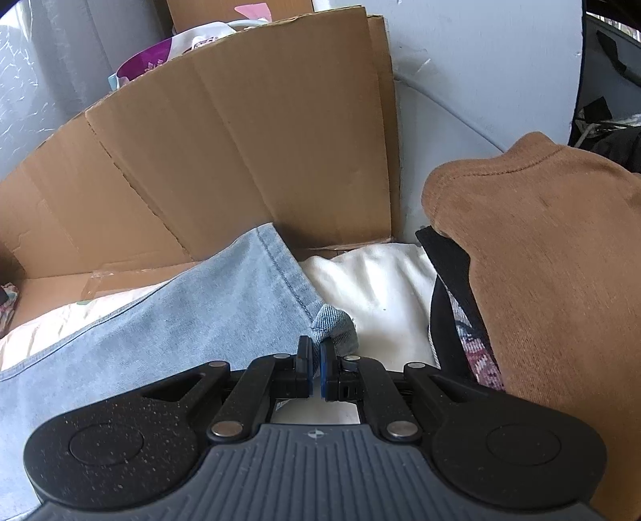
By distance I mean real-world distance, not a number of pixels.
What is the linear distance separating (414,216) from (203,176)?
0.628 feet

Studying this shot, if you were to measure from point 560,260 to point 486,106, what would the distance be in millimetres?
175

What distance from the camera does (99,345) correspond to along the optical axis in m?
0.242

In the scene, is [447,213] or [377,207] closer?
[447,213]

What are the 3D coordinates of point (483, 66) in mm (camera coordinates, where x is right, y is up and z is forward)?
(131, 163, 166)

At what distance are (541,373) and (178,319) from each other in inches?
10.36

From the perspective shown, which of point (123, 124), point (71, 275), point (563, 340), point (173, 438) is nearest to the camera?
point (173, 438)

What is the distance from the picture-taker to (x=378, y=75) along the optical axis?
162mm

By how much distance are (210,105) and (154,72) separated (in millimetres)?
49

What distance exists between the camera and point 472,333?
0.380 ft

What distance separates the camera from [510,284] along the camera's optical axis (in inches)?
3.44

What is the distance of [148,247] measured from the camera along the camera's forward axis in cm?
30.8

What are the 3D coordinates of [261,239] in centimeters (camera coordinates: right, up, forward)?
(-5.1, 3.1, 26.9)

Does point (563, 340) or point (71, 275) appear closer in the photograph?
point (563, 340)

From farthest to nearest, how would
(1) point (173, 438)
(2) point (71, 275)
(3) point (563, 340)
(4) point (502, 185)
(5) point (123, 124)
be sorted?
(2) point (71, 275), (5) point (123, 124), (4) point (502, 185), (3) point (563, 340), (1) point (173, 438)

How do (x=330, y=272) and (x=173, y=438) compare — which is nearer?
(x=173, y=438)

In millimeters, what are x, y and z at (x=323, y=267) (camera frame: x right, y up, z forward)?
(5, 5, 257)

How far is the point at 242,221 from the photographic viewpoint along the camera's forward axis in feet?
0.884

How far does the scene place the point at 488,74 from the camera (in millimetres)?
171

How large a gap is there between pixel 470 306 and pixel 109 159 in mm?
298

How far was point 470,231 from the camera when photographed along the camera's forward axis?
0.113 metres

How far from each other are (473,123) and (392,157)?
8.3cm

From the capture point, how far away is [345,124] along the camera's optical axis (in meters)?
0.182
